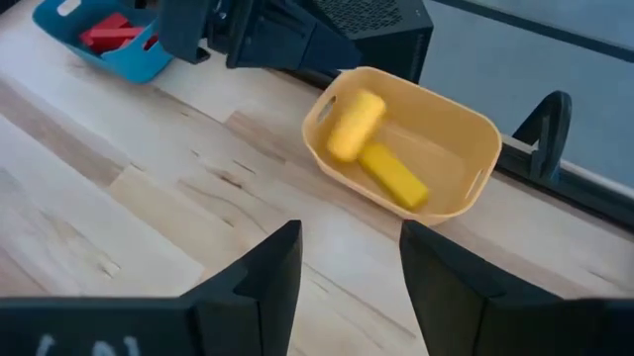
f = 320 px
[request] Say left or right: where is the gripper relative to the black clamp @ (548, 129) in the picture?
[reply] left
[request] Which side of the image should the blue bin @ (130, 60) move toward to become horizontally centred?
[reply] right
[request] Can you say whether the gripper must move left to come in line with the yellow bin @ (475, 148), which is not moving? Yes or no?
[reply] no
[request] Measured from the black clamp @ (548, 129), is the blue bin @ (130, 60) up or down in the camera frame?
[reply] up
[request] In the image, does the yellow bin @ (475, 148) appear up or down from the blue bin @ (130, 60)?
[reply] down
